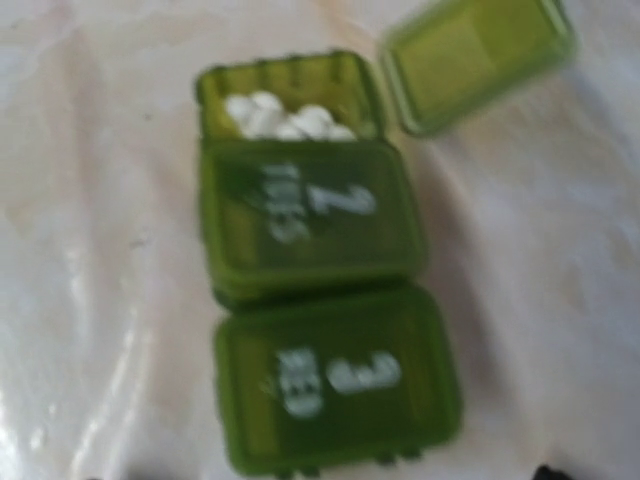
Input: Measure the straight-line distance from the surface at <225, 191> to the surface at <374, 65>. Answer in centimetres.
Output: 7.4 centimetres
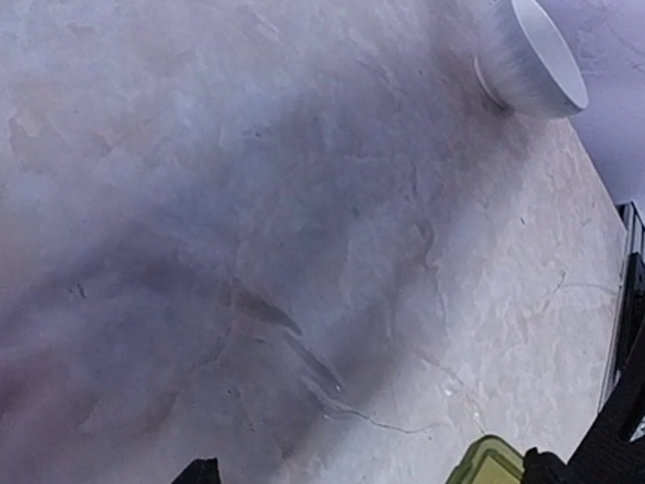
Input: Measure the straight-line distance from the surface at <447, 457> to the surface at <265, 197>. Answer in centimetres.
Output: 15.3 centimetres
